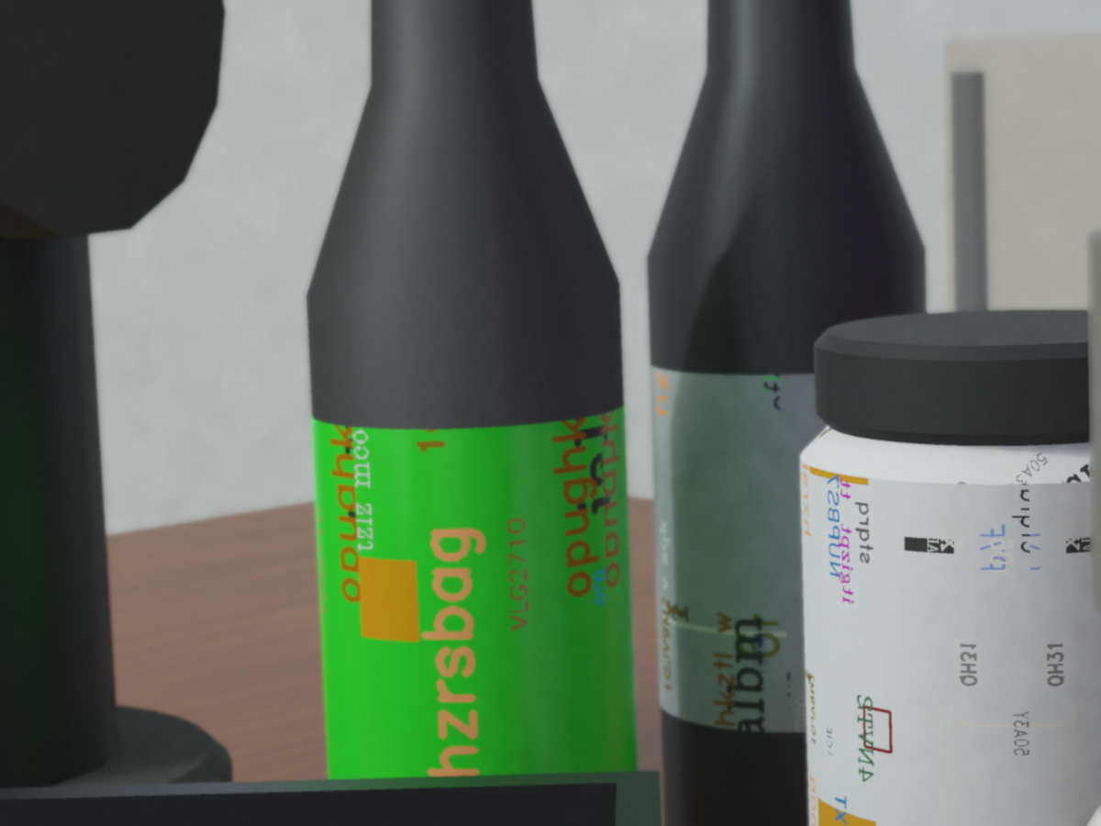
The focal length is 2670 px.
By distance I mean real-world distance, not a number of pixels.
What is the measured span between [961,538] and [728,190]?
172mm

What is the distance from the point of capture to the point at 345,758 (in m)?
0.505

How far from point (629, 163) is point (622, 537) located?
2224mm

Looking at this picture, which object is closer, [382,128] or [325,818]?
[325,818]

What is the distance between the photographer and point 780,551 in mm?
553

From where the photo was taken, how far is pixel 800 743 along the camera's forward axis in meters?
0.558

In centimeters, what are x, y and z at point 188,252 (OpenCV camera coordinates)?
(-39.2, -17.4, 289.7)

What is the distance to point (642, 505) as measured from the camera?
110.3 centimetres

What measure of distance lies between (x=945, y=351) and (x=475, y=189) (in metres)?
0.119

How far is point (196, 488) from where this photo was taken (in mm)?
2931

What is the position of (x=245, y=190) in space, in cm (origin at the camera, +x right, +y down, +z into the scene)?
(-32.7, -23.8, 286.4)

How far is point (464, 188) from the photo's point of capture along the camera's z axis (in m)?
0.484

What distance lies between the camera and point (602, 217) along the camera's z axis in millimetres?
2730

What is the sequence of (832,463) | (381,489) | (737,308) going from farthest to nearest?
(737,308)
(381,489)
(832,463)

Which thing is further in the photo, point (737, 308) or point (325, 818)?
point (737, 308)

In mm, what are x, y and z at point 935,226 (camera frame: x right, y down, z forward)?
(376, -183, 2613)

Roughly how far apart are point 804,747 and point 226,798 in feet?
0.550

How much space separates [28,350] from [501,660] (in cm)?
12.7

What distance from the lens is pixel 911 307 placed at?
559 mm

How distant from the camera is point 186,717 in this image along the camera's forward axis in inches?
30.00

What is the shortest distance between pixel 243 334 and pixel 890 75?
76.0 centimetres

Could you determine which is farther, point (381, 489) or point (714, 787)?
point (714, 787)

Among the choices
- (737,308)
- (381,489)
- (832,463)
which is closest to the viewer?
(832,463)
